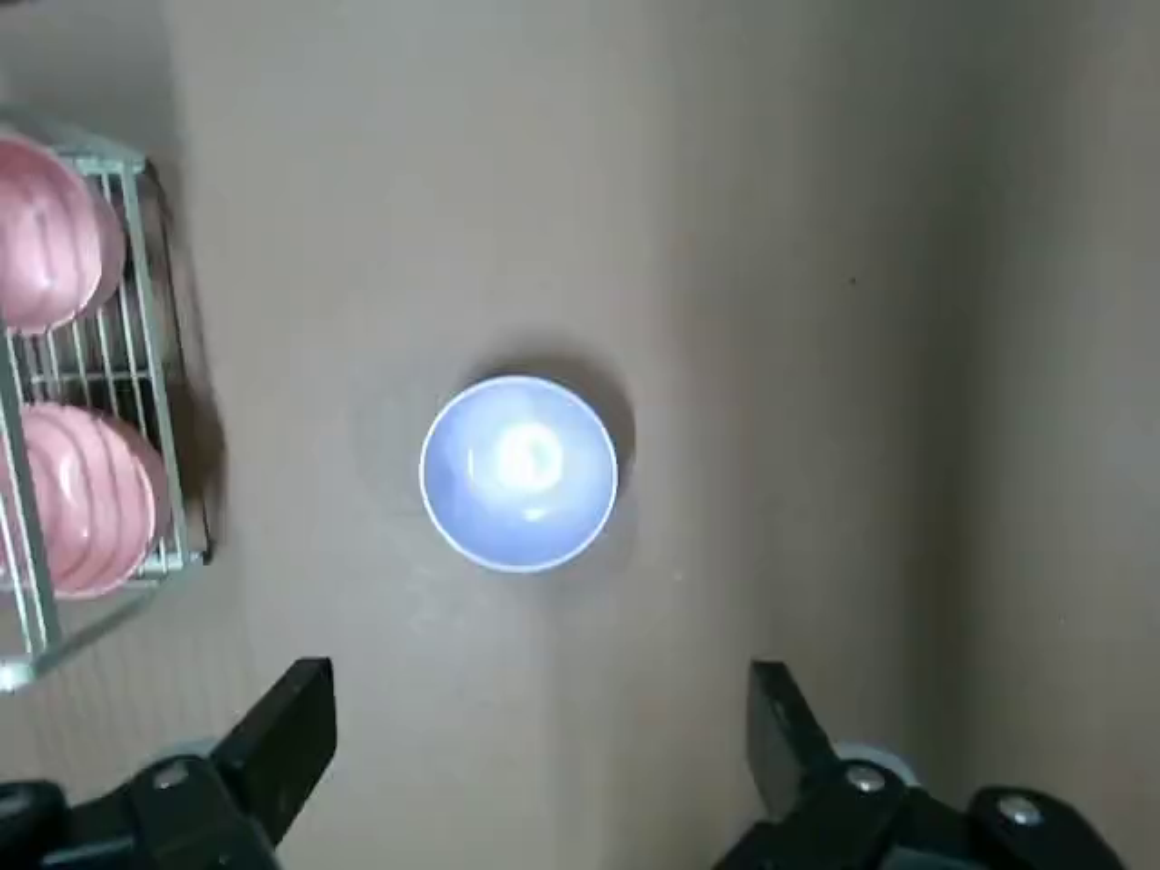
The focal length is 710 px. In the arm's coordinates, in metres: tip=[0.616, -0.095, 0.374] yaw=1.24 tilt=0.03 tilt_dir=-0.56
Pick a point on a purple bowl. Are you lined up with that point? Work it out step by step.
Purple bowl: at (519, 472)
Spot straight below the gripper: (583, 437)
Gap right in the picture ≈ -0.048 m
Gap up in the picture ≈ -0.026 m
Picture right, in the arm's axes = (cos(yaw), sin(yaw)) = (cos(1.24), sin(1.24)) = (0.325, 0.946)
Picture up, in the arm's axes = (-sin(yaw), cos(yaw)) = (-0.946, 0.325)
Move = gap right * picture right + gap up * picture up = -0.048 * (0.325, 0.946) + (-0.026) * (-0.946, 0.325) = (0.009, -0.054) m
Target = tip + move = (0.616, -0.095) + (0.009, -0.054) = (0.625, -0.149) m
Distance to move = sqrt(0.009^2 + (-0.054)^2) = 0.055 m
Lined up (within 0.02 m)? 0.055 >= 0.02, so no
